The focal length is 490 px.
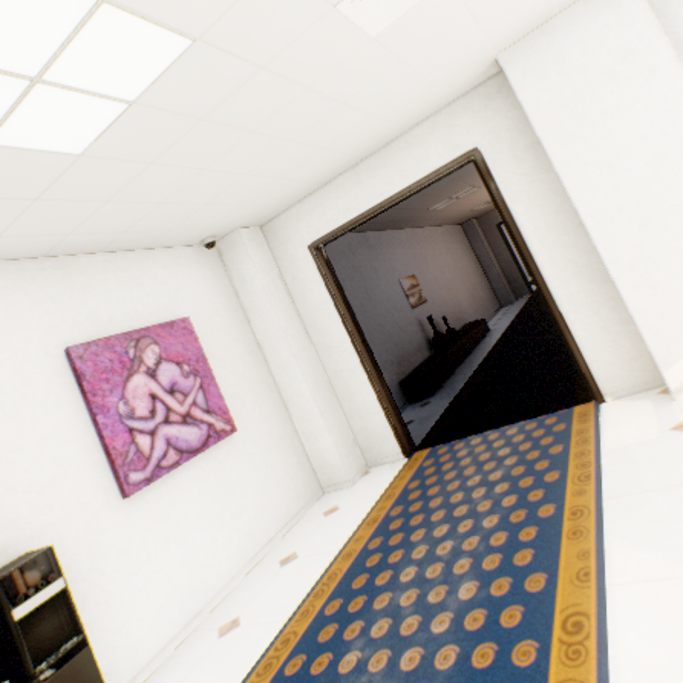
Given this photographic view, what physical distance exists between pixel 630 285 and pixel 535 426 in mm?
1503

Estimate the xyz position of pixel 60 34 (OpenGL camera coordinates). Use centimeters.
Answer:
(-109, 118, -173)

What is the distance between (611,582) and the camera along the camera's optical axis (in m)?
2.37

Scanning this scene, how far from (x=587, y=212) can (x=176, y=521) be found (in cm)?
399

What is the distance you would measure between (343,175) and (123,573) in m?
3.93

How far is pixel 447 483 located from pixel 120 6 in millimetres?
3901

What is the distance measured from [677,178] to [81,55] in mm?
3824

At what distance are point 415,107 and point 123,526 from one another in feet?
13.2

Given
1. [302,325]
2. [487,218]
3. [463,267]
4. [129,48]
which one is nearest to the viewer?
[129,48]

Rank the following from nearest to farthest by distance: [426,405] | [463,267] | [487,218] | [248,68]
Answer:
[248,68]
[426,405]
[463,267]
[487,218]

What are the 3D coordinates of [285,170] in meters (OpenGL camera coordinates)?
(-0.50, 1.53, -4.18)

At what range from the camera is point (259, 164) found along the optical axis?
380 centimetres

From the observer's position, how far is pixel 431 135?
4.50 metres

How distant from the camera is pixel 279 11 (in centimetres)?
213

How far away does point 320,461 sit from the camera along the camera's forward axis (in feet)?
17.9

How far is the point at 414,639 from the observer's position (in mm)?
2597

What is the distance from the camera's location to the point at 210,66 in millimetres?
2310

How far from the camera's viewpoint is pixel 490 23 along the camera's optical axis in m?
3.17

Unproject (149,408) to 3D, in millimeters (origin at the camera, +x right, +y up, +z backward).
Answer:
(-1563, -513, -4014)

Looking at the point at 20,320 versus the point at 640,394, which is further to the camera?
the point at 640,394

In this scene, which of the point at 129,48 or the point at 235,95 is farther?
the point at 235,95

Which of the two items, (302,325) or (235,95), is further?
(302,325)

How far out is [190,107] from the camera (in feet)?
8.50
